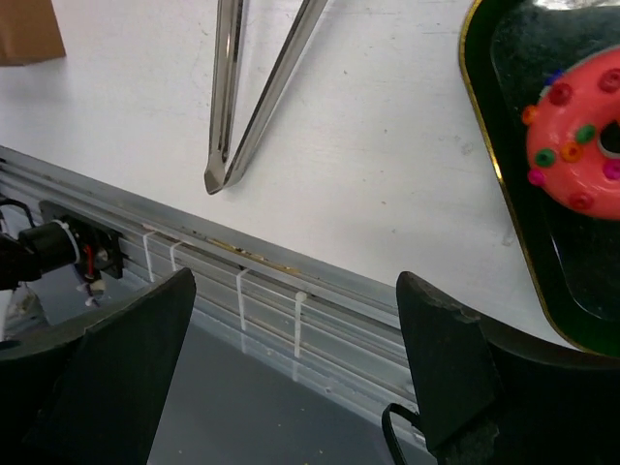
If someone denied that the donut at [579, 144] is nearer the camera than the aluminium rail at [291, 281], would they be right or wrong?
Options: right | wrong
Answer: wrong
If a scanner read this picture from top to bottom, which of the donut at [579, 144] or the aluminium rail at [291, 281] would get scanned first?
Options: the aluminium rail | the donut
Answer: the donut
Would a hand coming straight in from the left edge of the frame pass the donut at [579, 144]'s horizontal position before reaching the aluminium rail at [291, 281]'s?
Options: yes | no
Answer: no
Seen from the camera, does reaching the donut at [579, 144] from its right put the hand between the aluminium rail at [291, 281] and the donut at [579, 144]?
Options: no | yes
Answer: no
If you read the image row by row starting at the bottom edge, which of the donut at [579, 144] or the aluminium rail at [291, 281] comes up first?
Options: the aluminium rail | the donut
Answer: the aluminium rail
